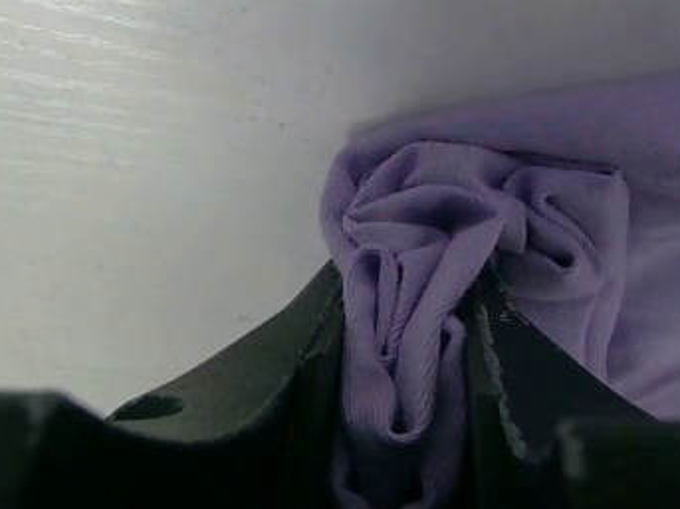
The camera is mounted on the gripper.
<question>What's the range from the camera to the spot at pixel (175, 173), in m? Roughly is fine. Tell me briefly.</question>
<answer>Around 0.15 metres.</answer>
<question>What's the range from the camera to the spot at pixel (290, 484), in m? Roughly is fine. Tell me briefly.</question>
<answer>Around 0.09 metres.</answer>
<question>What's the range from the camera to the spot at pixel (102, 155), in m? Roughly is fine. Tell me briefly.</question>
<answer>Around 0.15 metres.</answer>
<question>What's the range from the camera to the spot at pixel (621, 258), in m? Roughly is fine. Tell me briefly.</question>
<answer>Around 0.15 metres.</answer>
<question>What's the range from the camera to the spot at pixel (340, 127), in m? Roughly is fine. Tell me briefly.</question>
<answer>Around 0.14 metres.</answer>
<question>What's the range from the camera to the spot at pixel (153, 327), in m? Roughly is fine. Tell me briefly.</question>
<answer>Around 0.18 metres.</answer>
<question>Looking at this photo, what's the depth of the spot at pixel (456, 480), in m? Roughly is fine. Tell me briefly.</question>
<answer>That's 0.10 metres.</answer>
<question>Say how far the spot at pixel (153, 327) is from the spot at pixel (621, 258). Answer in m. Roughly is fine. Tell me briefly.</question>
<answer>Estimated: 0.10 metres.</answer>
